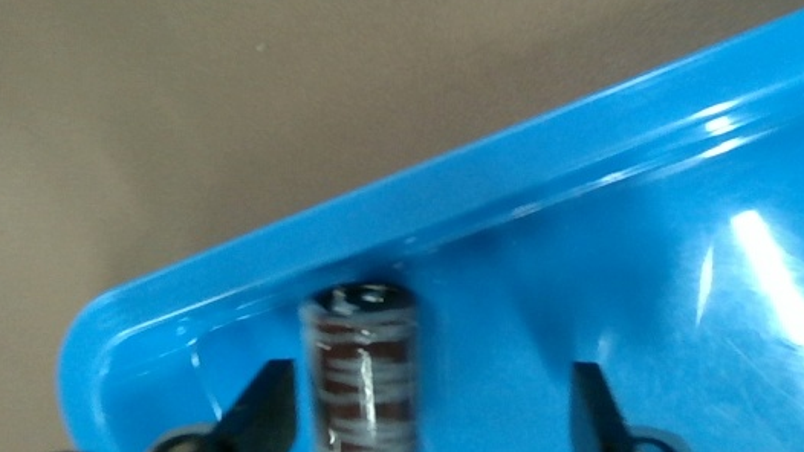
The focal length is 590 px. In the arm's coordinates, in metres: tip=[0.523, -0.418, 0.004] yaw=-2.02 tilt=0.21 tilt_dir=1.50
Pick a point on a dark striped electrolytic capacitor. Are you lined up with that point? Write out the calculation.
Dark striped electrolytic capacitor: pixel (366, 380)
Spot straight below the gripper: (439, 389)
Error right in the image ≈ -0.013 m
Error up in the image ≈ 0.014 m
Image right, in the arm's axes = (cos(yaw), sin(yaw)) = (cos(-2.02), sin(-2.02)) = (-0.434, -0.901)
Image up, in the arm's axes = (-sin(yaw), cos(yaw)) = (0.901, -0.434)
Move = error right * image right + error up * image up = -0.013 * (-0.434, -0.901) + 0.014 * (0.901, -0.434) = (0.018, 0.006) m
Goal = tip + move = (0.523, -0.418) + (0.018, 0.006) = (0.541, -0.412) m
Distance to move = sqrt(0.018^2 + 0.006^2) = 0.019 m
Lined up (within 0.02 m)? 0.019 < 0.02, so yes
